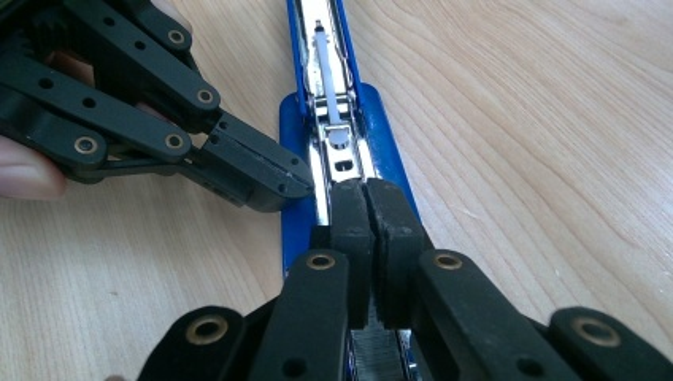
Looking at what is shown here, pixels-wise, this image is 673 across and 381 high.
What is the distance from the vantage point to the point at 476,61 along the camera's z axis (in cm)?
18.3

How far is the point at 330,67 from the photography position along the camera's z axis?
5.56 inches

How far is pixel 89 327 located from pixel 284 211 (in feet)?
0.296

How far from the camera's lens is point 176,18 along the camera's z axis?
12.1 centimetres

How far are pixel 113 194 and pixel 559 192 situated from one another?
0.201m

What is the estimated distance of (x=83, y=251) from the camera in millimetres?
149

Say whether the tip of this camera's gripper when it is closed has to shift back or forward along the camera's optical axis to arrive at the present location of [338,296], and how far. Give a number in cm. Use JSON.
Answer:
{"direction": "back", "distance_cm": 5.3}

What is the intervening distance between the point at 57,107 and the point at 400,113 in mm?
134

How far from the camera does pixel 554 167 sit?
0.154 meters

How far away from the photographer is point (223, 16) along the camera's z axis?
0.206 metres

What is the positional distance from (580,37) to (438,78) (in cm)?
8.4

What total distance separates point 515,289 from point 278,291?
93 millimetres

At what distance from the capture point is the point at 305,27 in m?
0.153

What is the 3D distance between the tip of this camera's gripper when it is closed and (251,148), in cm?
4.2

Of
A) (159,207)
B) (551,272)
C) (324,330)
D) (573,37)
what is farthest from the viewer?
(573,37)

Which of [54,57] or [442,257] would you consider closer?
[442,257]

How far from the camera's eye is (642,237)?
139mm

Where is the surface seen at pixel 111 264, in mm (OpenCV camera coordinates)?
(-95, 32, 146)

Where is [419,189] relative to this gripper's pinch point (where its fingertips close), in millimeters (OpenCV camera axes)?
(28, -7, 41)

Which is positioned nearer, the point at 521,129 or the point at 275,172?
the point at 275,172

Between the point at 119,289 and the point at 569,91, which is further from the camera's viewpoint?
the point at 569,91

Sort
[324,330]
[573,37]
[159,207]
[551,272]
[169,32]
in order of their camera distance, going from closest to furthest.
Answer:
[324,330] < [169,32] < [551,272] < [159,207] < [573,37]

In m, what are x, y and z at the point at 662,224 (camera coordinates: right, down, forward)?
(0.135, 0.014, 0.141)

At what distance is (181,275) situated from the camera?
0.142 meters

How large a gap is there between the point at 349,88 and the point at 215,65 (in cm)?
9.5

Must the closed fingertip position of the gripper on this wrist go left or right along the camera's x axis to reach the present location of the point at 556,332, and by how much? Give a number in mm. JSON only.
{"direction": "right", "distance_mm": 26}

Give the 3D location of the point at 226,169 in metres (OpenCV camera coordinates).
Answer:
(-0.036, -0.007, 0.114)
